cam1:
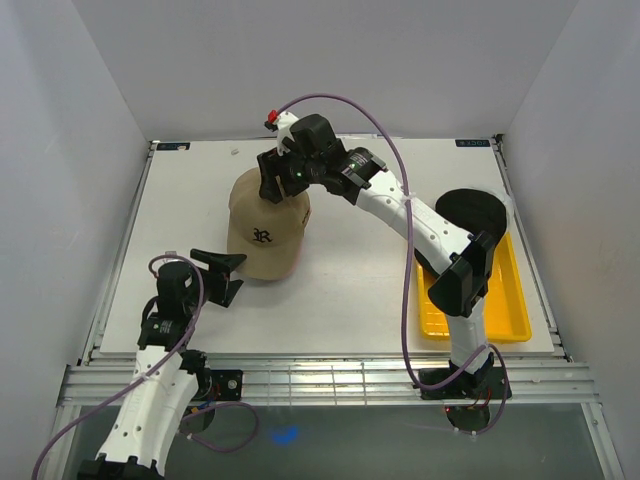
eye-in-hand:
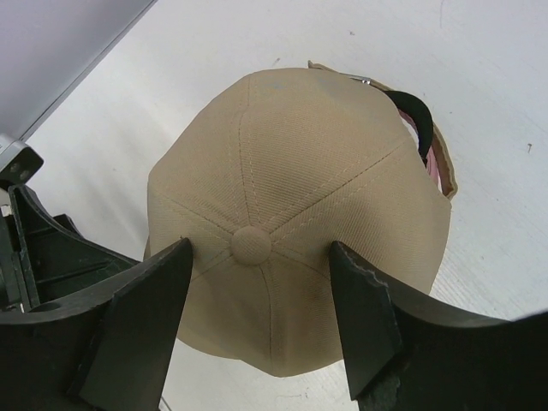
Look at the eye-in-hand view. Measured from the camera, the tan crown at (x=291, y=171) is 13.5 cm away.
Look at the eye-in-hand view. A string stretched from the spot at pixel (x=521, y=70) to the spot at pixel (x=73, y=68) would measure 64.7 cm.
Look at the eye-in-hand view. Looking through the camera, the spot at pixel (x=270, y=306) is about 14.6 cm away.
